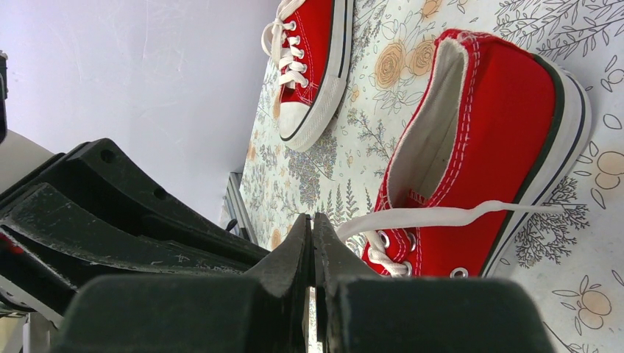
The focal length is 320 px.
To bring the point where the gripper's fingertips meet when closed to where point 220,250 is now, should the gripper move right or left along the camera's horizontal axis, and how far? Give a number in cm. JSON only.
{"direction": "left", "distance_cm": 5.1}

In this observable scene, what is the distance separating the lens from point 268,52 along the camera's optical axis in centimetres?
36.4

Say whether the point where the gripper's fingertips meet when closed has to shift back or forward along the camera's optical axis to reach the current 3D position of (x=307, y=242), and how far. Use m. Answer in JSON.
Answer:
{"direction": "back", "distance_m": 0.044}

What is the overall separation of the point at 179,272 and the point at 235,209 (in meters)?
0.554

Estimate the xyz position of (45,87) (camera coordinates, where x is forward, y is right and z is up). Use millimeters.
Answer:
(577, -496, 171)

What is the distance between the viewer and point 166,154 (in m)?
0.717

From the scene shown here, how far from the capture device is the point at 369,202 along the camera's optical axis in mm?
283

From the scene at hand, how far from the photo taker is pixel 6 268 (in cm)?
13.8

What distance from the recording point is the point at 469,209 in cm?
13.8

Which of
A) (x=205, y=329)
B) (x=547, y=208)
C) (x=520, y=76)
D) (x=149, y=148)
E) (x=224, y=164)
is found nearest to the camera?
(x=205, y=329)

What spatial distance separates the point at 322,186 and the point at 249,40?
1.458ft

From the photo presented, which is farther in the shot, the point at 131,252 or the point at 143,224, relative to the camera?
the point at 143,224

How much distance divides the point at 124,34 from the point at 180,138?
0.735 ft

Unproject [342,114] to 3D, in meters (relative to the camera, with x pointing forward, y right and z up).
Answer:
(0.336, 0.029, 0.070)

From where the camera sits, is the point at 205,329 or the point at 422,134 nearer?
the point at 205,329

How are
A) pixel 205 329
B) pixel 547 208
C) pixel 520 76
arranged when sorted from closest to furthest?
pixel 205 329 → pixel 520 76 → pixel 547 208

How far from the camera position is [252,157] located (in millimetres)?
636

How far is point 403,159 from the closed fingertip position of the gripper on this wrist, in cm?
5.7

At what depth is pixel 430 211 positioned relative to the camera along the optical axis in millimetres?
142

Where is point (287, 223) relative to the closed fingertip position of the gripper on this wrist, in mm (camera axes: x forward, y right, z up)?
(296, -38, -42)

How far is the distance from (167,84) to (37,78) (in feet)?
0.701

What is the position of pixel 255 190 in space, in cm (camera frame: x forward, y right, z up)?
(59.6, -11.1, -1.9)

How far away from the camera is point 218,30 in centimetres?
63.1

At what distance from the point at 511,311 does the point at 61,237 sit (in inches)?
6.26

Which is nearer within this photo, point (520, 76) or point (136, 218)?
point (520, 76)

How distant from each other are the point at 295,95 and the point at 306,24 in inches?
2.84

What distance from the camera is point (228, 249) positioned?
172mm
